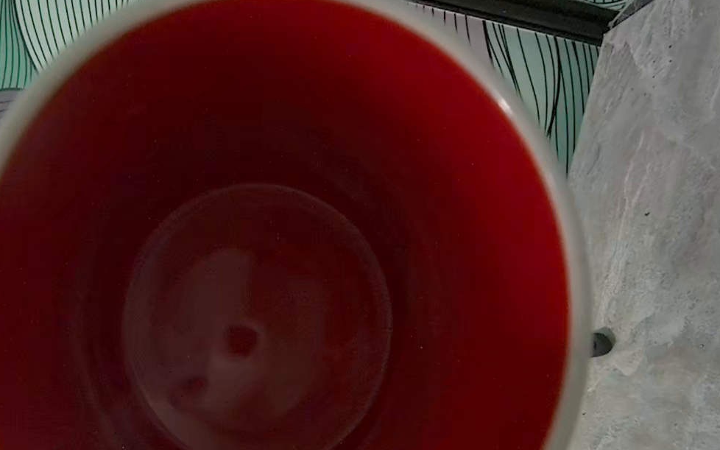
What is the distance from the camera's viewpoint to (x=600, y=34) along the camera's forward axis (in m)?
0.709

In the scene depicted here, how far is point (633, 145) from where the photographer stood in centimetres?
55.9

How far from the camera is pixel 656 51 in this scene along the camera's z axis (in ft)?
1.863

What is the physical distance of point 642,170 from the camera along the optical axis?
531 millimetres

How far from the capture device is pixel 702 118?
1.567ft

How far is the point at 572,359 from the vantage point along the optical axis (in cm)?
6.7

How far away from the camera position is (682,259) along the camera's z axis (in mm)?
447

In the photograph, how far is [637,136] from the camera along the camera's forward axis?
0.556m

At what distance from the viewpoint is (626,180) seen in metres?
0.552
